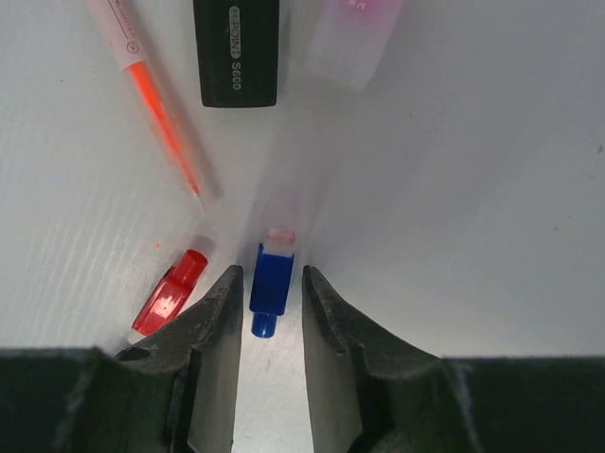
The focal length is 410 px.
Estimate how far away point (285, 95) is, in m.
0.138
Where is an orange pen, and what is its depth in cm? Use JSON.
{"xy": [135, 69], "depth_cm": 13.2}
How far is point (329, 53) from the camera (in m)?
0.131
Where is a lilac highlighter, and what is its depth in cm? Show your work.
Position in the image: (355, 25)
Edges: (318, 22), (386, 47)
Span in pixels = √((386 − 318)² + (47 − 22)²) = 72 px
True span ≈ 2.3 cm
Depth = focal length × true span ÷ span in pixels = 410 × 2.3 ÷ 72 = 13.1 cm
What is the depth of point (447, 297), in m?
0.155
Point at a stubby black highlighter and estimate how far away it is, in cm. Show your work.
Position in the image: (236, 22)
Edges: (198, 53), (277, 53)
Span in pixels = 277 − 198 = 79 px
True span ≈ 2.5 cm
Depth = focal length × true span ÷ span in pixels = 410 × 2.5 ÷ 79 = 13.0 cm
